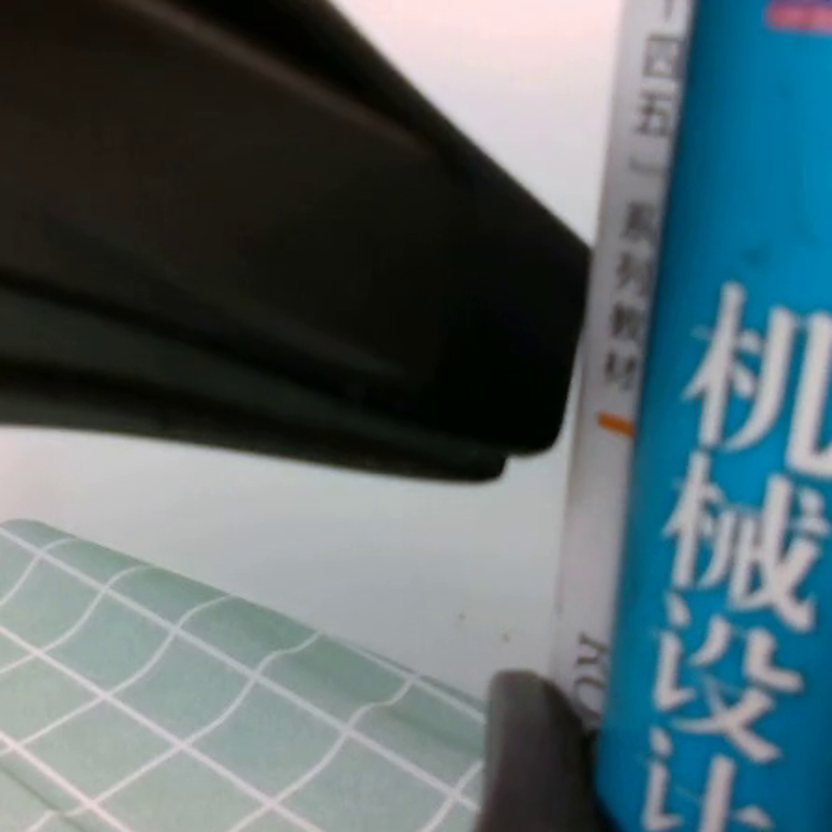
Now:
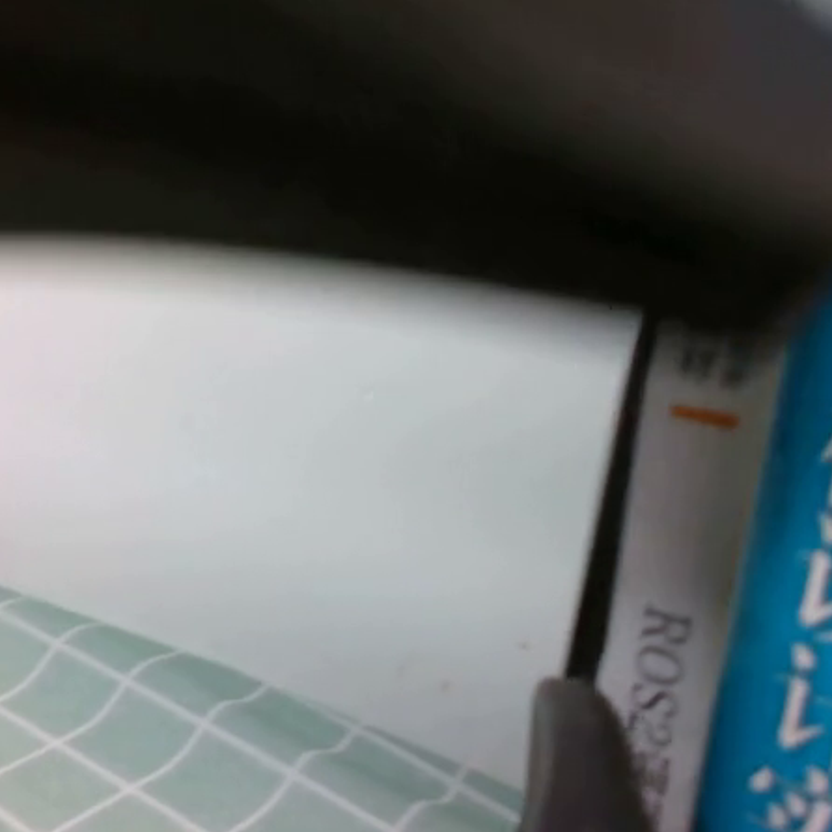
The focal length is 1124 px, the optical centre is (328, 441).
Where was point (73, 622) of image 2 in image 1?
[120, 565]
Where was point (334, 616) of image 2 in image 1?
[387, 565]
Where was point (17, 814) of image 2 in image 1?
[66, 774]
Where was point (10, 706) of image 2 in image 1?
[57, 655]
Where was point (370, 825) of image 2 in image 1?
[427, 786]
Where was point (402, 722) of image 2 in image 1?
[459, 675]
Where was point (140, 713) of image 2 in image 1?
[189, 664]
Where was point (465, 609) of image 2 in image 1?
[525, 562]
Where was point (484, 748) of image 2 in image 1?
hidden
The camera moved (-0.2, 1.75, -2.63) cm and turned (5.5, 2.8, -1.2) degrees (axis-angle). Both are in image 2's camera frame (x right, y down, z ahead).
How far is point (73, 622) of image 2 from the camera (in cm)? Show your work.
Same point in image 1: (120, 565)
Lens distortion: small
Corrected for the turn = (120, 565) rotated by (-5.5, -2.8, 1.2) degrees = (55, 673)
Parallax in y = 673 - 622 = 51 px
Pixels from centre = 673 - 441 = 232 px
Depth = (focal length * move down - pixels from centre * move ahead) / parallax = (1124 * 1.75 - 232 * (-2.63)) / 51 = (1967 - (-610.16)) / 51 = 2577.16 / 51 = 50.5 cm
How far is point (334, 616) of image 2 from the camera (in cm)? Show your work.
Same point in image 1: (387, 565)
Lens distortion: small
Corrected for the turn = (387, 565) rotated by (-5.5, -2.8, 1.2) degrees = (329, 676)
Parallax in y = 676 - 616 = 60 px
Pixels from centre = 676 - 441 = 235 px
Depth = (focal length * move down - pixels from centre * move ahead) / parallax = (1124 * 1.75 - 235 * (-2.63)) / 60 = (1967 - (-618.05)) / 60 = 2585.05 / 60 = 43.1 cm
